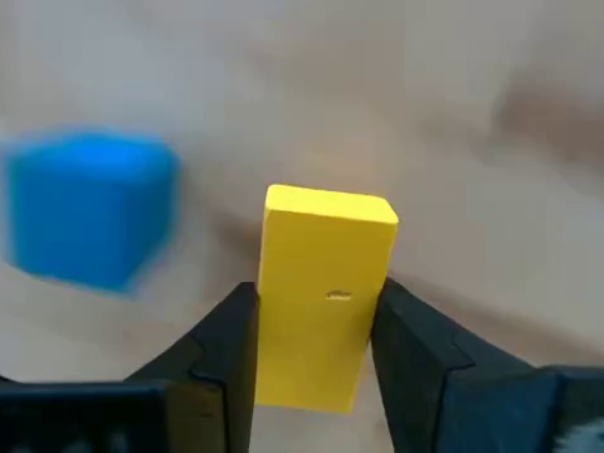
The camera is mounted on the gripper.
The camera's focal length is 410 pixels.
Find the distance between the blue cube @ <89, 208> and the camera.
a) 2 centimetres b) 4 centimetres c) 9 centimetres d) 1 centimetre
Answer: c) 9 centimetres
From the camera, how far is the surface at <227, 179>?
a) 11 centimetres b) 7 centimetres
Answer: a) 11 centimetres
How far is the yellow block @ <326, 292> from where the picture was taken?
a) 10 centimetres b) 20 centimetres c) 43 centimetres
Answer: a) 10 centimetres
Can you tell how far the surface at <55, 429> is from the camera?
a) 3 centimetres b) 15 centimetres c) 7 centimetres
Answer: a) 3 centimetres
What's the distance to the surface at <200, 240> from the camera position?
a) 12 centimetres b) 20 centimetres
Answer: a) 12 centimetres
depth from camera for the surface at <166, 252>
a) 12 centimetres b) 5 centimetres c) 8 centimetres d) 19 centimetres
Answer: a) 12 centimetres
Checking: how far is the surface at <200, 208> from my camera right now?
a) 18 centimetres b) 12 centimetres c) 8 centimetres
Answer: b) 12 centimetres
